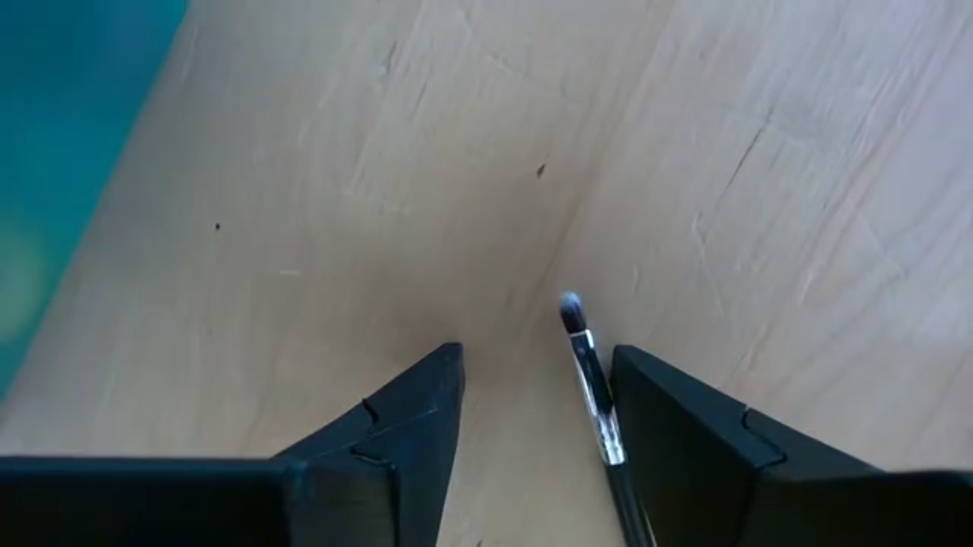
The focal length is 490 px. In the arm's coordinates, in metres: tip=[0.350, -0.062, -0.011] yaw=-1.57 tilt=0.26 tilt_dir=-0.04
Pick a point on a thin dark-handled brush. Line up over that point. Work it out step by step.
Thin dark-handled brush: pixel (590, 379)
Going straight down, the gripper lands at: (536, 364)
Gap right in the image ≈ 0.011 m
Gap up in the image ≈ -0.001 m
Image right, in the arm's axes = (cos(yaw), sin(yaw)) = (cos(-1.57), sin(-1.57)) = (0.001, -1.000)
Image up, in the arm's axes = (-sin(yaw), cos(yaw)) = (1.000, 0.001)
Move = gap right × image right + gap up × image up = 0.011 × (0.001, -1.000) + (-0.001) × (1.000, 0.001) = (-0.001, -0.011) m
New position = tip + move = (0.350, -0.062) + (-0.001, -0.011) = (0.349, -0.073) m
Length of the move = √((-0.001)² + (-0.011)²) = 0.011 m
Lined up before moving (within 0.02 m)? 0.011 < 0.02, so yes
